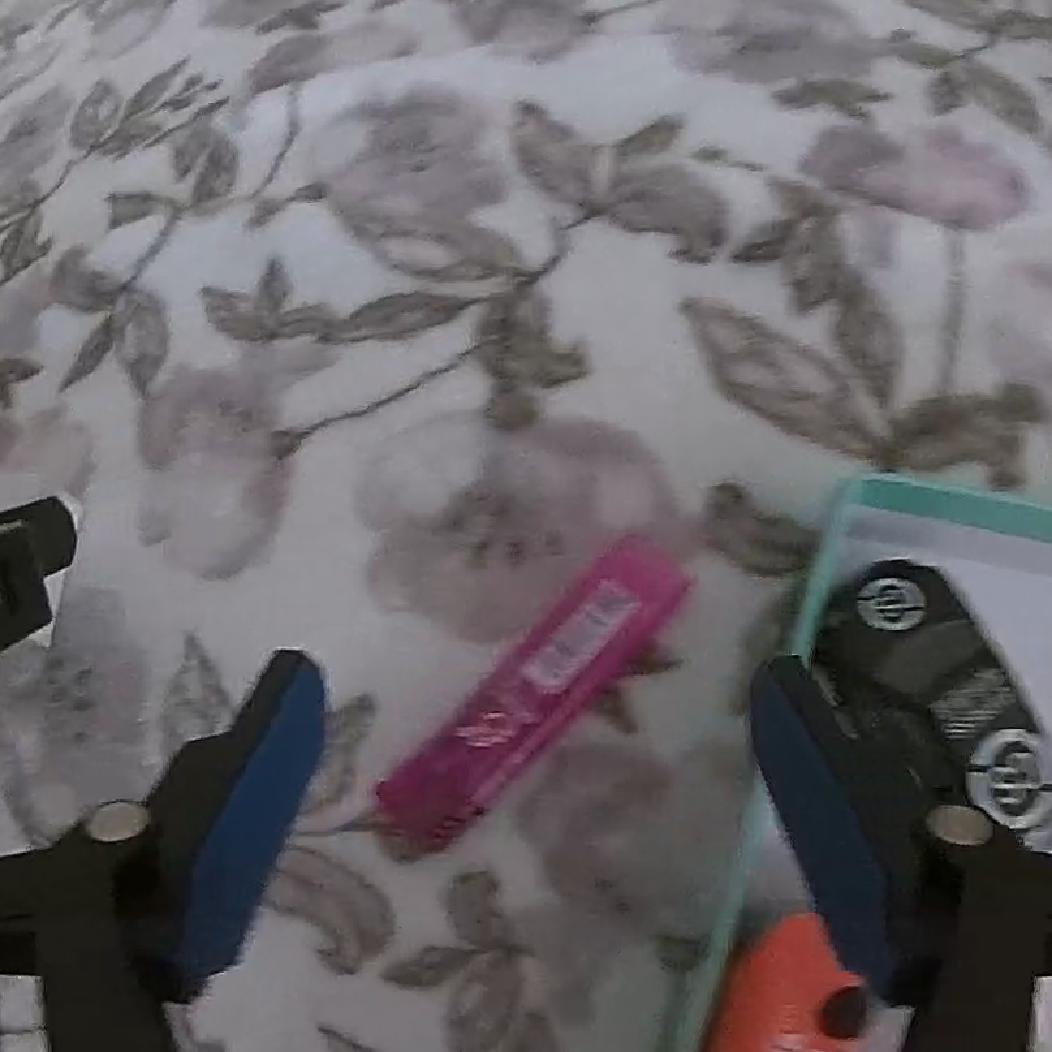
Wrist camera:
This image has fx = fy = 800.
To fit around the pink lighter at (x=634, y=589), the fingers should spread 0.8 inches.
